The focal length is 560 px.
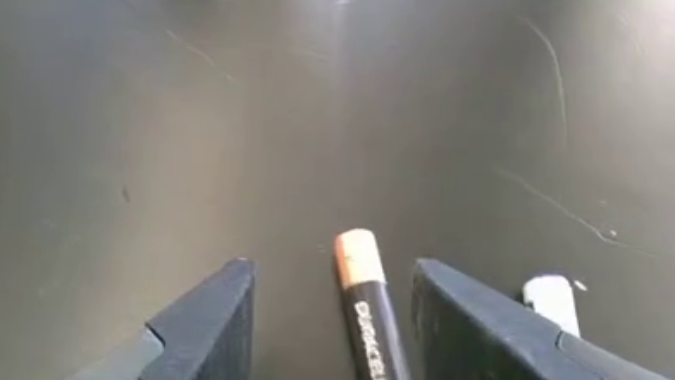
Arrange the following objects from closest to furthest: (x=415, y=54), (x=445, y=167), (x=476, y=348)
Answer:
1. (x=476, y=348)
2. (x=445, y=167)
3. (x=415, y=54)

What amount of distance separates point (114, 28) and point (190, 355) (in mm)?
156

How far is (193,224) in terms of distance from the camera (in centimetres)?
15.0

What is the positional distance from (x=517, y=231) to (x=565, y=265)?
0.01 metres

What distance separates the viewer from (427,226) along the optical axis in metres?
0.16

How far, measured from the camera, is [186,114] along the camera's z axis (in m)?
0.17

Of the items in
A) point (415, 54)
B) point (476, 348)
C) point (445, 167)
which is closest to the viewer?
point (476, 348)

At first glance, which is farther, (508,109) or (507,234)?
(508,109)

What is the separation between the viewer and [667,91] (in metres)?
0.19

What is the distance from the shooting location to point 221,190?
0.514 ft

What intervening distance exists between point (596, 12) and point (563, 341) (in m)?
0.18

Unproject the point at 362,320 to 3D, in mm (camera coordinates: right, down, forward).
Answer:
(5, 31, 132)

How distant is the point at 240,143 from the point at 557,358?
0.12 metres

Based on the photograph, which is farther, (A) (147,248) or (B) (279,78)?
(B) (279,78)

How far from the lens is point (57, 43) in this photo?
0.593 ft

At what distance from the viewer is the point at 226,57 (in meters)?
0.18

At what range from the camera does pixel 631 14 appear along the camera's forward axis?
0.21 meters

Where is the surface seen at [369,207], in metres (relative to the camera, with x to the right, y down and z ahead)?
(0.008, 0.005, 0.158)

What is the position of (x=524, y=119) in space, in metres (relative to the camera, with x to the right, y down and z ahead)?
(0.058, -0.022, 0.181)

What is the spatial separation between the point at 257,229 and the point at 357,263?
0.03m

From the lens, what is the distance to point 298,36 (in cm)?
19.2

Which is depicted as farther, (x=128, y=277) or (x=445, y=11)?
(x=445, y=11)

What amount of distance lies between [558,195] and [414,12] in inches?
3.29
